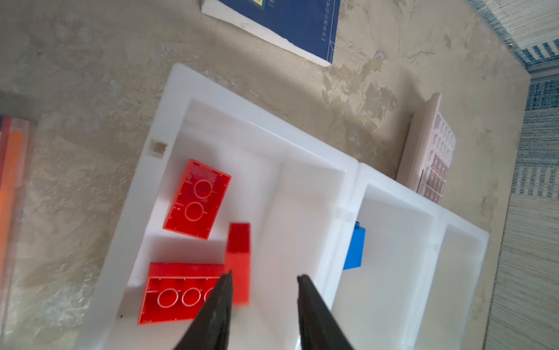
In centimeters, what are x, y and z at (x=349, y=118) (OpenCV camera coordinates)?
(8.0, -6.2, 24.3)

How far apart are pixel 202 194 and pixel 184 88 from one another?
0.252ft

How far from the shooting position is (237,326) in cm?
18.2

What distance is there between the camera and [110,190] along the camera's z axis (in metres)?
0.136

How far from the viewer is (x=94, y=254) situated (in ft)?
0.444

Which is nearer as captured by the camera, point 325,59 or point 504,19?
point 325,59

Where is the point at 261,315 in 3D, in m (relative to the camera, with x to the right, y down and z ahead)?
(-0.015, 0.103, 0.162)

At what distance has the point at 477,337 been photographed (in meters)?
0.511

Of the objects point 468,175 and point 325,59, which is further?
point 468,175

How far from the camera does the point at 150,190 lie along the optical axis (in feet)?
0.268

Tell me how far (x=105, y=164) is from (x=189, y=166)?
0.058 m

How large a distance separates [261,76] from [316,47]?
6.1 cm

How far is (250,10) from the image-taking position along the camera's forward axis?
0.510 feet

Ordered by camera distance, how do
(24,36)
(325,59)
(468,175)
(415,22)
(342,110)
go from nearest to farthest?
(24,36) < (325,59) < (342,110) < (415,22) < (468,175)

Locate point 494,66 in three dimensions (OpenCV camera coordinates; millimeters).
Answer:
(408, -192, 418)

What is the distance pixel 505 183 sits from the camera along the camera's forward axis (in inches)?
19.84

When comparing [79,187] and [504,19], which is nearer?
[79,187]

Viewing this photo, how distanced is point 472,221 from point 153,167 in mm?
564

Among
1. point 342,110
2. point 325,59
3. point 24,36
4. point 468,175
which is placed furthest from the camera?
point 468,175

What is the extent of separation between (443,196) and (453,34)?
0.789 feet

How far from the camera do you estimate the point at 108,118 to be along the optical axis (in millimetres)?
131

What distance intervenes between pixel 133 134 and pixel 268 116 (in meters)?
0.105

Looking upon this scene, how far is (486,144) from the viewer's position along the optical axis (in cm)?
43.2
